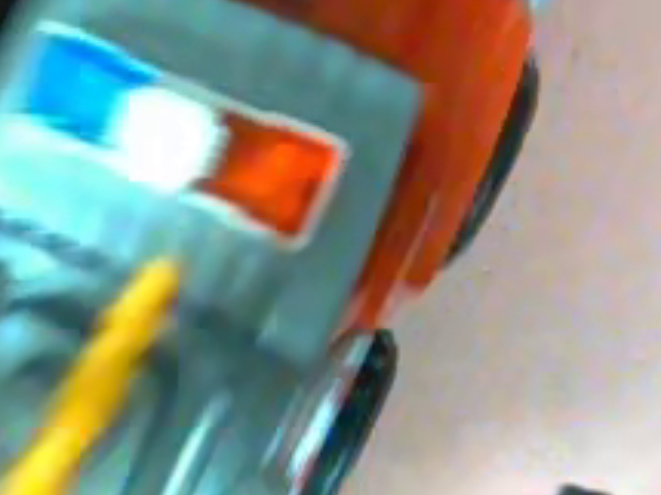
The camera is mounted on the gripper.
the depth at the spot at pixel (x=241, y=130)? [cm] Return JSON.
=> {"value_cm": 9.8}
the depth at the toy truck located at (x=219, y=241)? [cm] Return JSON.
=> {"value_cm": 9.9}
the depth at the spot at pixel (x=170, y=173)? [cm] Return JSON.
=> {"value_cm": 9.7}
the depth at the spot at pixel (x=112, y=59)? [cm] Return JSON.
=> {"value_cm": 9.7}
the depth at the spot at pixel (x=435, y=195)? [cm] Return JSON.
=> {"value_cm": 11.3}
